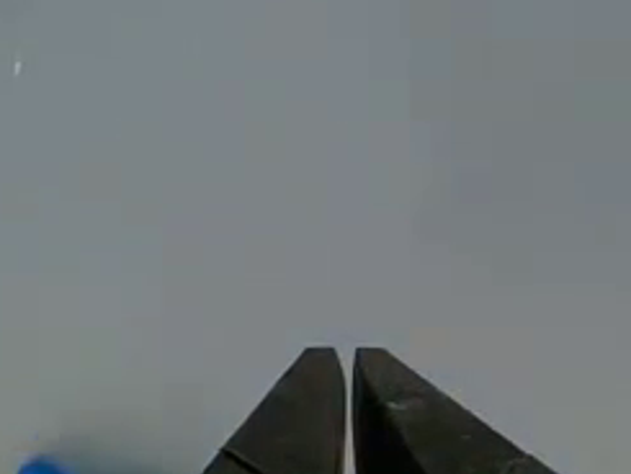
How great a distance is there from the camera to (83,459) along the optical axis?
204mm

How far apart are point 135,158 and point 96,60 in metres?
0.023

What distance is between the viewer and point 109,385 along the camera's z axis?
0.199 meters

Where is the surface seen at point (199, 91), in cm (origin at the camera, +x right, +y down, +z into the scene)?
(-2.5, -3.2, 18.3)

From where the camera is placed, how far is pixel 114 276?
19.5 cm

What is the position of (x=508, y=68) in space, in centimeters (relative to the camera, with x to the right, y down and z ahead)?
(3.8, -3.3, 16.8)

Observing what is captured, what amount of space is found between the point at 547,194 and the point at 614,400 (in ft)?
0.147

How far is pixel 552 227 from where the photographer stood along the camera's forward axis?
171mm

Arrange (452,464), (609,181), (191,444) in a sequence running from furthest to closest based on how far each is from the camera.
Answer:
(191,444) > (609,181) > (452,464)

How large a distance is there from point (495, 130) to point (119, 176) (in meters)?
0.083

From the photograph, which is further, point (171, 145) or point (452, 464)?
point (171, 145)

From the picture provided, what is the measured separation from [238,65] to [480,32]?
0.166ft

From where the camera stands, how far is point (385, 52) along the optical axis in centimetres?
17.3

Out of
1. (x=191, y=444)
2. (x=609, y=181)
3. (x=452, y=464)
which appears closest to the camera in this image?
(x=452, y=464)

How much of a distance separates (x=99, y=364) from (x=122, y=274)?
2.3 cm

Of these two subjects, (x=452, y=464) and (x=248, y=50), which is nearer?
(x=452, y=464)

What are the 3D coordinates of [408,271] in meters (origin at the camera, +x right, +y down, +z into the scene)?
(0.019, 0.007, 0.179)

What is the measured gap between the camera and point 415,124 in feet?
0.571

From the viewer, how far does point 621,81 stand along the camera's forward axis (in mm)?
164

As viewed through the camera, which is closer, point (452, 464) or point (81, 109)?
point (452, 464)

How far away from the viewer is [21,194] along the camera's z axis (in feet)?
0.644

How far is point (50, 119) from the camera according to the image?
19.2 cm

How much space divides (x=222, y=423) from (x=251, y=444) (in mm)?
121
